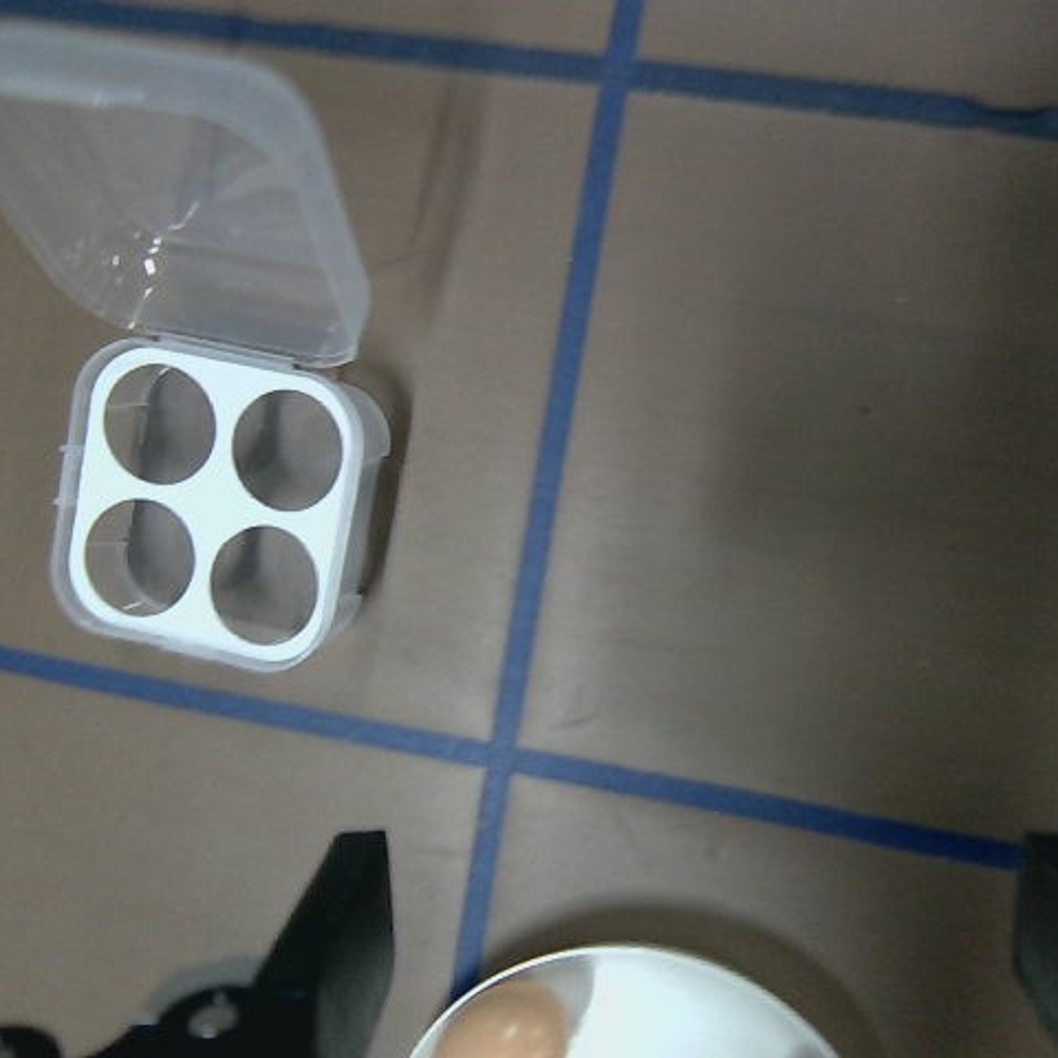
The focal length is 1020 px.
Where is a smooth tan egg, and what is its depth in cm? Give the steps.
Pixel: (514, 1019)
Endpoints: (455, 1019), (565, 1019)
Apparent size = 565 − 455 = 110 px
True size ≈ 3.9 cm
Distance from the camera = focal length × true size / apparent size = 1020 × 3.9 / 110 = 36.2 cm
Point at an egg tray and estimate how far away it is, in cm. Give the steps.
Pixel: (221, 468)
Endpoints: (63, 474), (366, 532)
Apparent size = √((366 − 63)² + (532 − 474)²) = 309 px
True size ≈ 10.7 cm
Distance from the camera = focal length × true size / apparent size = 1020 × 10.7 / 309 = 35.3 cm
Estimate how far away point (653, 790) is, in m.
0.363
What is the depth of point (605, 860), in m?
0.369
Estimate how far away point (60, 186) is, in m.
0.368
